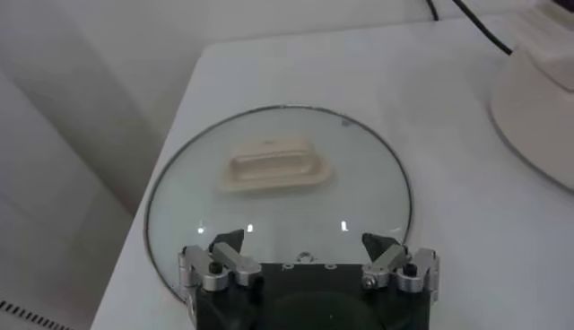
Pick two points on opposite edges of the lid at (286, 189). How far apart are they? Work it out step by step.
True size ≈ 28.3 cm
Opposite edges: (146, 211), (404, 171)
Size in the image = sqrt((404 - 146)^2 + (211 - 171)^2) = 261 px
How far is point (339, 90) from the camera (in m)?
0.44
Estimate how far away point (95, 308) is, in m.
0.60
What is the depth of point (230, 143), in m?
0.37
